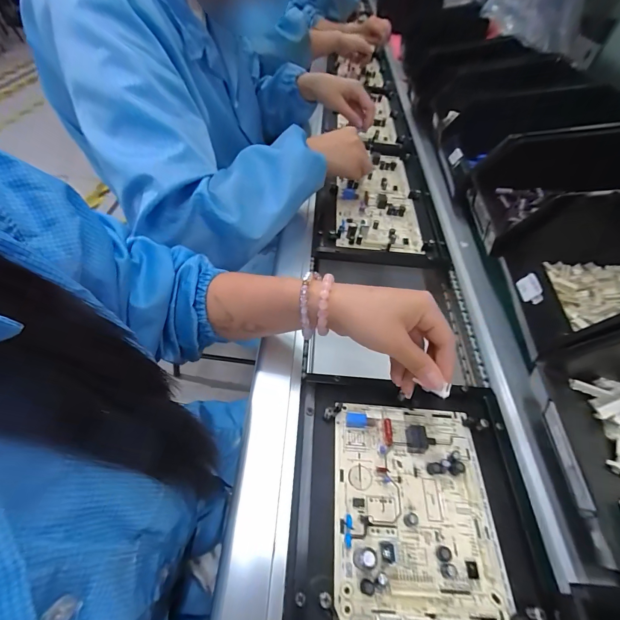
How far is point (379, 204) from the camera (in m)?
0.54
